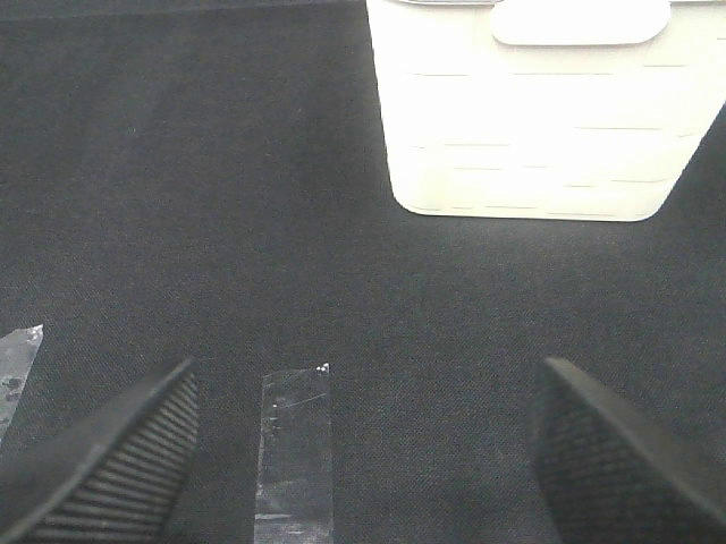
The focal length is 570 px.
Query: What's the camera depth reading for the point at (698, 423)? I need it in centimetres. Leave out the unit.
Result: 34.5
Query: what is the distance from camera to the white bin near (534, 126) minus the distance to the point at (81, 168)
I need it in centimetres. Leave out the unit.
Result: -14.7
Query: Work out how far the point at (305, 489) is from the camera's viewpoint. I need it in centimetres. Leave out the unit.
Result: 33.2
